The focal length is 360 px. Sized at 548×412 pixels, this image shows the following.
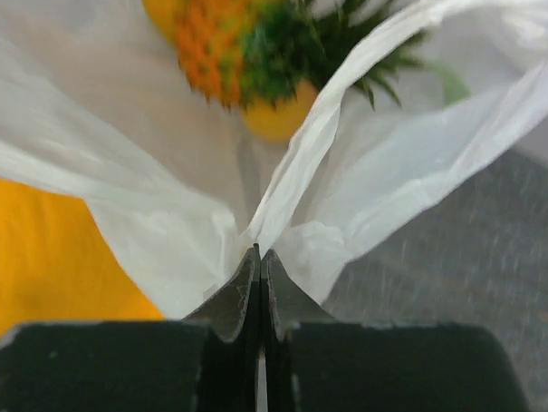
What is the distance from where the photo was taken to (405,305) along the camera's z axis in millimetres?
397

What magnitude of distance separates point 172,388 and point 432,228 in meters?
0.437

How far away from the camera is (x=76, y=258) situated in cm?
40.2

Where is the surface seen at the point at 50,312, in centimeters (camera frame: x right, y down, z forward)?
(-25.0, 11.9, 38.5)

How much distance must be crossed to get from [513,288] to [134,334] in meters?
0.470

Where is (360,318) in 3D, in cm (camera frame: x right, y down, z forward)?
(9.6, 12.5, 39.3)

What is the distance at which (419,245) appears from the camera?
415 mm

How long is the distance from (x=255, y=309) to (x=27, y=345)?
0.057 meters

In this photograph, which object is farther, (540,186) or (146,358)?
(540,186)

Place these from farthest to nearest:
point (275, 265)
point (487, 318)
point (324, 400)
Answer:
point (487, 318)
point (275, 265)
point (324, 400)

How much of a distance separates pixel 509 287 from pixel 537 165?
0.507 ft

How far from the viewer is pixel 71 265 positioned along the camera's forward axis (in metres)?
0.400

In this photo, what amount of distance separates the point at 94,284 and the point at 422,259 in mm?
376

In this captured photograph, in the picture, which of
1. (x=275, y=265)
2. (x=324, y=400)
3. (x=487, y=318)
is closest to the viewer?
(x=324, y=400)

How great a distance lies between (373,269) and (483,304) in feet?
0.412

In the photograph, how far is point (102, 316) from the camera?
1.259ft

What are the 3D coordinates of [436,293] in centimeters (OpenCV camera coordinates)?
(18.3, 9.8, 40.0)

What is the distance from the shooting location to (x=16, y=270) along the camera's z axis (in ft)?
1.313

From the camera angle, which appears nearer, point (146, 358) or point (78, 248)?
point (146, 358)

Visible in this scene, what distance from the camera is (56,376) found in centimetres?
3.0

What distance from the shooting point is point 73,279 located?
15.57 inches

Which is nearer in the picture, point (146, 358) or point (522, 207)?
point (146, 358)

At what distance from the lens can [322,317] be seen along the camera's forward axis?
0.079m
